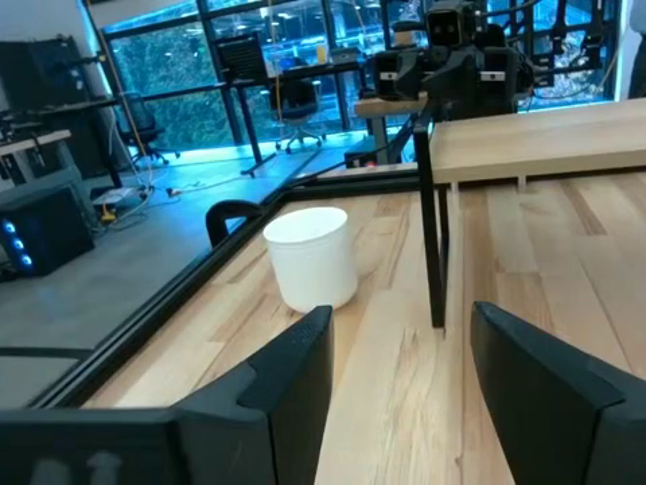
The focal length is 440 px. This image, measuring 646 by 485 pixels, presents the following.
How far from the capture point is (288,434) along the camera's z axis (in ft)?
0.218

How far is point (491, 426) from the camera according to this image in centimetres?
28.6

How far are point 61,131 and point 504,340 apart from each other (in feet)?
13.100

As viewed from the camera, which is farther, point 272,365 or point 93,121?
point 93,121

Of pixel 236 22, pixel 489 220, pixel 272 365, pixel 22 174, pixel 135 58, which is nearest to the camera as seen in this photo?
pixel 272 365

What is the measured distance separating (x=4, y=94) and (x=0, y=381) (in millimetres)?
2789

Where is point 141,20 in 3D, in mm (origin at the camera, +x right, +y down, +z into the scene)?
(-1794, -2209, 4498)

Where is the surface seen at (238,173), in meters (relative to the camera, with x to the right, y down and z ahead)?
(-0.867, -0.724, 4.653)

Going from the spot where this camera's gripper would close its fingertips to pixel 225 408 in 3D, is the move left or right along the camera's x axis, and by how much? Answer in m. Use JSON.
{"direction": "left", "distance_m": 0.032}

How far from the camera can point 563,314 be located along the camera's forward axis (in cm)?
37.5

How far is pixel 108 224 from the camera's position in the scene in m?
3.932

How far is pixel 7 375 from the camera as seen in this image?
204.0 centimetres

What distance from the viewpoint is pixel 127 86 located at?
15.838 ft

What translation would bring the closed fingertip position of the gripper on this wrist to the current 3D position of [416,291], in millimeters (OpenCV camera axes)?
(82, 33, 354)

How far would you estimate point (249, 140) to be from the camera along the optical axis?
4928 mm

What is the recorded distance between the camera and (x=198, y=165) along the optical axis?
17.215 feet

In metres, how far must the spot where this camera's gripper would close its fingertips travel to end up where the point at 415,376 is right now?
0.260

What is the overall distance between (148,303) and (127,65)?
16.297ft

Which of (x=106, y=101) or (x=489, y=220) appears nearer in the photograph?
(x=489, y=220)

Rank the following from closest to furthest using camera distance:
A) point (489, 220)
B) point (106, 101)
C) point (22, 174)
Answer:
point (489, 220)
point (22, 174)
point (106, 101)

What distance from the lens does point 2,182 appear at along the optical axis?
3.520 m

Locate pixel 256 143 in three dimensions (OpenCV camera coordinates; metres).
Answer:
(-0.722, -1.091, 4.894)

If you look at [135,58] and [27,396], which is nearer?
[27,396]

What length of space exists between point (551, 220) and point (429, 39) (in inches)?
11.14

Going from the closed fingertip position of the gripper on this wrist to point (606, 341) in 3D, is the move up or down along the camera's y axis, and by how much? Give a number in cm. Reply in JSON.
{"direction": "down", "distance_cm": 6.0}

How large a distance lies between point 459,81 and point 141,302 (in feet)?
7.670

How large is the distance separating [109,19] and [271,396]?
17.883 ft
